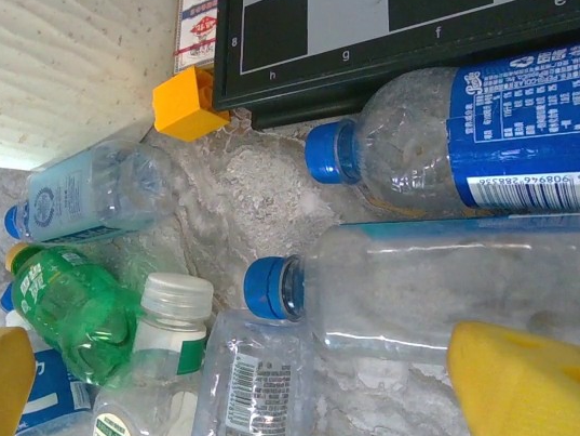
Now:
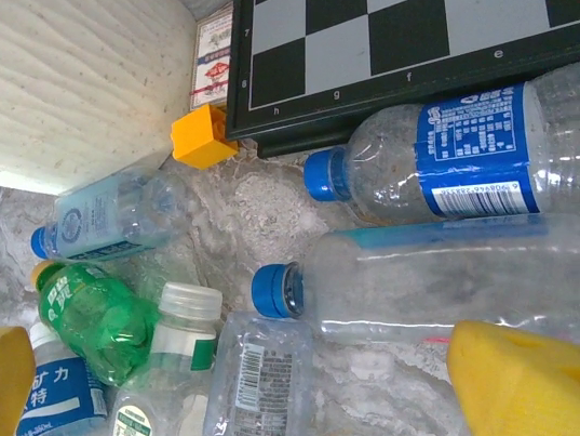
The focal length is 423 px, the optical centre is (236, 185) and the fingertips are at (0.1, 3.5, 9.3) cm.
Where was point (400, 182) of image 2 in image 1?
[425, 167]
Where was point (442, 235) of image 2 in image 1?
[477, 235]
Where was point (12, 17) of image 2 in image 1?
out of view
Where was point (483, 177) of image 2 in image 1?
[538, 166]
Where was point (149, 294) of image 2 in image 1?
[134, 280]
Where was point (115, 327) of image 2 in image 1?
[92, 323]
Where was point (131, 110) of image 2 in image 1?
[104, 75]
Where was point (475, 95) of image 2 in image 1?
[530, 56]
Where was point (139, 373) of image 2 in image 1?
[121, 374]
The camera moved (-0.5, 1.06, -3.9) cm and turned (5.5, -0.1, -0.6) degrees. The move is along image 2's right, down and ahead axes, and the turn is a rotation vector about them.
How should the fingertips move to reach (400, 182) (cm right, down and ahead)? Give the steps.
Match in image 1: (425, 167)
Lens distortion: small
Without the rotation = (425, 167) rotated by (-5.5, 0.1, 0.6) degrees = (426, 210)
Shift in y = 210 - 182 = 28 px
Pixels from centre = 210 - 185 = 25 px
Depth = (focal length · move down - pixels from centre · move ahead) / shift = (423 · 1.06 - 25 · (-3.9)) / 28 = (448.38 - (-97.5)) / 28 = 545.88 / 28 = 19.5 cm
Right of the camera = (x - centre x) · depth / focal length = (400 - 236) · 19.5 / 423 = 7.6 cm
Down from the camera = (y - centre y) · depth / focal length = (182 - 185) · 19.5 / 423 = -0.1 cm
From the fingertips = (right, down, depth) - fingertips = (7.6, -0.1, 19.5) - (0.1, 3.5, 9.3) = (7.5, -3.6, 10.2) cm
If I closed now, would that point be between the fingertips? no
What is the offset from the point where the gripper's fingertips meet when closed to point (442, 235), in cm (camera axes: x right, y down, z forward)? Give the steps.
Match in image 1: (477, 235)
Lens distortion: small
Without the rotation = (477, 235) rotated by (-5.5, 0.1, 0.6) degrees = (481, 279)
Shift in y = 279 - 235 = 44 px
Pixels from centre = 279 - 185 = 94 px
Depth = (focal length · move down - pixels from centre · move ahead) / shift = (423 · 1.06 - 94 · (-3.9)) / 44 = (448.38 - (-366.6)) / 44 = 814.98 / 44 = 18.5 cm
Right of the camera = (x - centre x) · depth / focal length = (442 - 236) · 18.5 / 423 = 9.0 cm
Down from the camera = (y - centre y) · depth / focal length = (235 - 185) · 18.5 / 423 = 2.2 cm
From the fingertips = (right, down, depth) - fingertips = (9.0, 2.2, 18.5) - (0.1, 3.5, 9.3) = (8.9, -1.3, 9.2) cm
If I closed now, would that point be between the fingertips? no
